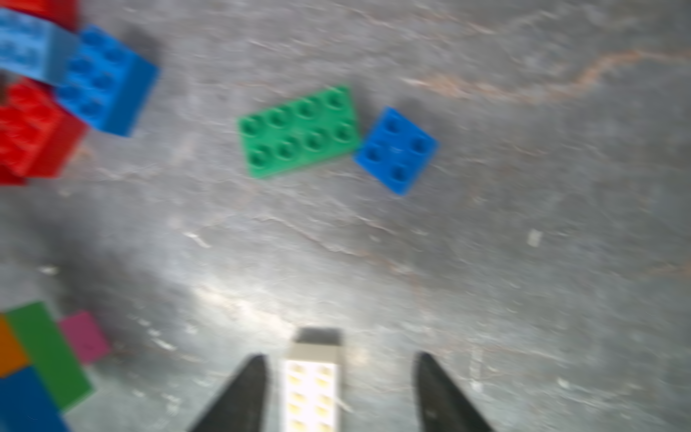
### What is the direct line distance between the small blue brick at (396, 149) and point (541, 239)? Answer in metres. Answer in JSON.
{"answer_m": 0.099}

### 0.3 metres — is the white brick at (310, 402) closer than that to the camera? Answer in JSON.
{"answer": true}

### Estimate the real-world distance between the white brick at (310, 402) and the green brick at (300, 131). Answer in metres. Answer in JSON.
{"answer_m": 0.142}

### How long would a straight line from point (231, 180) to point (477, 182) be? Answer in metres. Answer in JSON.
{"answer_m": 0.150}

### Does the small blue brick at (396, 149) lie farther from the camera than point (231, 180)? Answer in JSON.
{"answer": false}

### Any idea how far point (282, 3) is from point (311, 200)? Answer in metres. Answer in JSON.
{"answer_m": 0.111}

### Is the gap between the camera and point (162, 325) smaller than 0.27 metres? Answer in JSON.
{"answer": true}

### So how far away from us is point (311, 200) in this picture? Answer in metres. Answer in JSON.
{"answer_m": 0.163}

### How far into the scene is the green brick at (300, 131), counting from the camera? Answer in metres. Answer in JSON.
{"answer_m": 0.141}

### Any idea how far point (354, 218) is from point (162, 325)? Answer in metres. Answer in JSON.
{"answer_m": 0.149}

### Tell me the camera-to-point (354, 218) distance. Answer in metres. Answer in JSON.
{"answer_m": 0.162}

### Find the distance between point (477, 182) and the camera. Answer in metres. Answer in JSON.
{"answer_m": 0.155}

